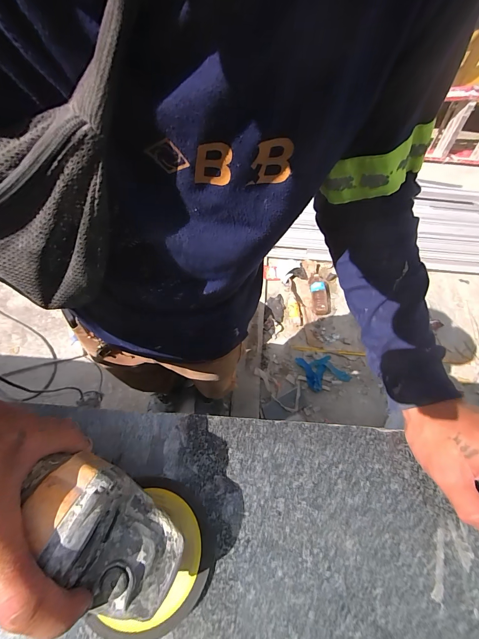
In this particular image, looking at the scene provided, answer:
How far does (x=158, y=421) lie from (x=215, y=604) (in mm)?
141

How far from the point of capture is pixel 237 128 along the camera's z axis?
0.172m

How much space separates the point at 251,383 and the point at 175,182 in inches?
51.31

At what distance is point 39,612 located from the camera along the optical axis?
0.437 ft

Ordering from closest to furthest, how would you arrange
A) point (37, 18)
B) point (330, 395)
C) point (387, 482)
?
point (37, 18) < point (387, 482) < point (330, 395)

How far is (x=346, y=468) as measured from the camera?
264 millimetres

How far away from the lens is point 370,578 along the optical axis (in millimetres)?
230

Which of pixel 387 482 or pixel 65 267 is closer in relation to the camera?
pixel 65 267

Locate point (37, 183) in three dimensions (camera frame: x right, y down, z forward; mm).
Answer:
(-115, -78, 171)

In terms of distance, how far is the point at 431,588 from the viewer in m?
0.228

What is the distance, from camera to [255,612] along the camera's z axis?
0.721 feet

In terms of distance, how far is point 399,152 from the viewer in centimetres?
25.6

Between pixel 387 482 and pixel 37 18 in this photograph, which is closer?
pixel 37 18

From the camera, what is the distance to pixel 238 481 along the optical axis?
0.846 ft

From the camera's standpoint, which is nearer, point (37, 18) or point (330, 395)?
point (37, 18)

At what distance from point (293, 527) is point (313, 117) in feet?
0.979

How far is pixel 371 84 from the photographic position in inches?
7.01

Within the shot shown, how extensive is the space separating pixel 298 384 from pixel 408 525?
1.210m

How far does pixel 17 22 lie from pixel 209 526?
325mm

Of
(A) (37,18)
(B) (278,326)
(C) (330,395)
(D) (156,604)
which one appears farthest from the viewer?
(B) (278,326)

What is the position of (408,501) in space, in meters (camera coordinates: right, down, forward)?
(0.143, 0.155, 0.254)

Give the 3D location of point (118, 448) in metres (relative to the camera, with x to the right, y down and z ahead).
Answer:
(-0.107, 0.115, 0.265)

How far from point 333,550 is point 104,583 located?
0.170 metres
